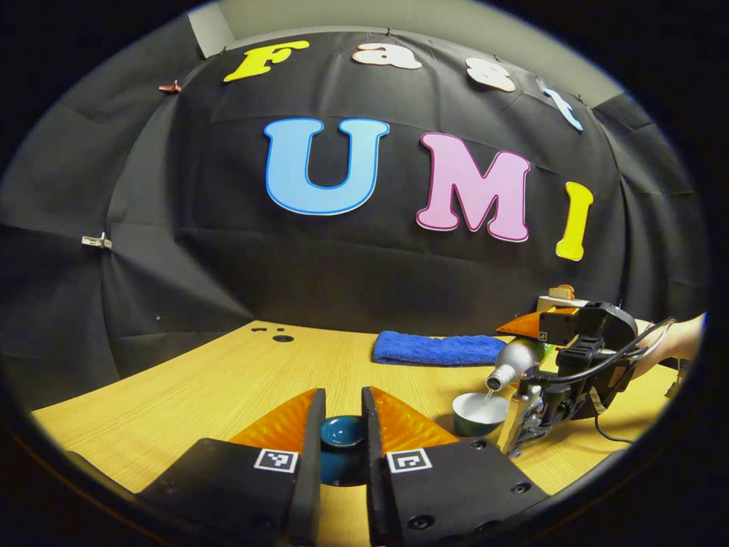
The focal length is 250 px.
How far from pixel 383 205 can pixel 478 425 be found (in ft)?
1.901

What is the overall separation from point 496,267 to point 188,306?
91.7 cm

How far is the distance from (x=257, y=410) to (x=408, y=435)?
0.252 metres

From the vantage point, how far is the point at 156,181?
45.3 cm

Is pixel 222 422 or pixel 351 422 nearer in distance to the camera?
pixel 351 422

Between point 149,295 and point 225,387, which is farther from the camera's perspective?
point 149,295

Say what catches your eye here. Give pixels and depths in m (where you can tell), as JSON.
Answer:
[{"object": "teacup lid", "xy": [342, 431], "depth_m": 0.096}, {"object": "water bottle", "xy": [510, 363]}, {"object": "table", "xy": [201, 387], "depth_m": 0.256}]

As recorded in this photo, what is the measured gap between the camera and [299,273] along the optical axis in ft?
2.141

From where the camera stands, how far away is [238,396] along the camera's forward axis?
0.265 meters

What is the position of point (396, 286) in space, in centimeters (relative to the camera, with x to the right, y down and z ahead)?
(8.6, 3.9, 67.0)

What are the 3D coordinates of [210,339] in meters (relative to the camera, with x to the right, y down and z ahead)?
(-0.459, 0.223, 0.611)

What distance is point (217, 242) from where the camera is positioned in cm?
59.0

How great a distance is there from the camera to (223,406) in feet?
0.746

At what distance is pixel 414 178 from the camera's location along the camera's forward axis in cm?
61.1

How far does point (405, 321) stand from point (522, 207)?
0.549m

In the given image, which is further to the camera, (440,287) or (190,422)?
(440,287)

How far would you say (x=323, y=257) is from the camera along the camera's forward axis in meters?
0.643

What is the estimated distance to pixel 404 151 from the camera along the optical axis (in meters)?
0.593
